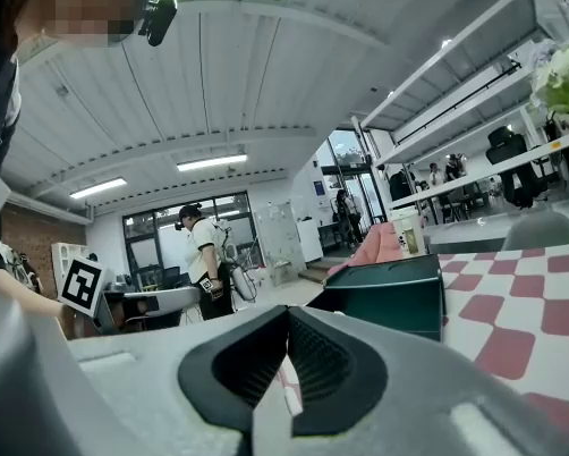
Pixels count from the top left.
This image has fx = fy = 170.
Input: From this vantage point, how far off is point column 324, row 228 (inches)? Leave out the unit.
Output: 190.5
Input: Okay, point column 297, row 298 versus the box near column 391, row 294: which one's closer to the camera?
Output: box near column 391, row 294
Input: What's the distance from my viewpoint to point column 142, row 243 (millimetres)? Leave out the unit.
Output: 3831
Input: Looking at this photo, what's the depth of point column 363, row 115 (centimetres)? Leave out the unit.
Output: 571.0
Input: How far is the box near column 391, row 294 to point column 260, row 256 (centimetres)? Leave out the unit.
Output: 435.5
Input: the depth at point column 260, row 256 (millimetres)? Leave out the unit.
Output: 4505
